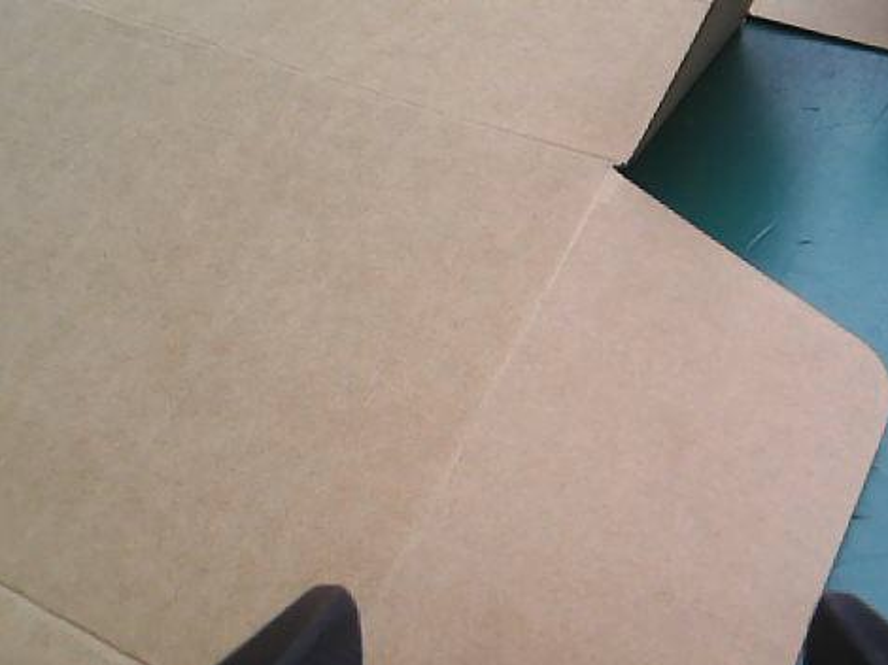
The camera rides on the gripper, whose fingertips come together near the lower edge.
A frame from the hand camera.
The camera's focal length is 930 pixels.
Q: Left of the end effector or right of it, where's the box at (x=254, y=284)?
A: left
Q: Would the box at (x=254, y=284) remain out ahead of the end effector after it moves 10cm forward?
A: yes
